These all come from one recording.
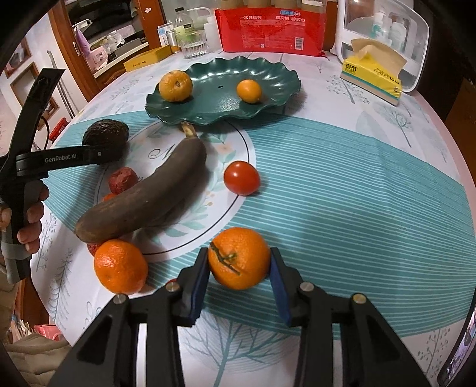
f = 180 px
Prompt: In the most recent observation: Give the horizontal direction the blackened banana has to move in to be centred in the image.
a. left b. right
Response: b. right

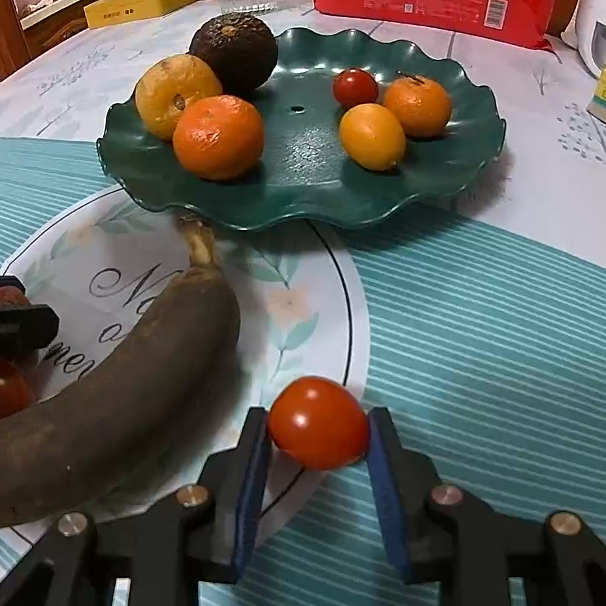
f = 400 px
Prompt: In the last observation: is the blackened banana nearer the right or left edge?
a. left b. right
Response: a. left

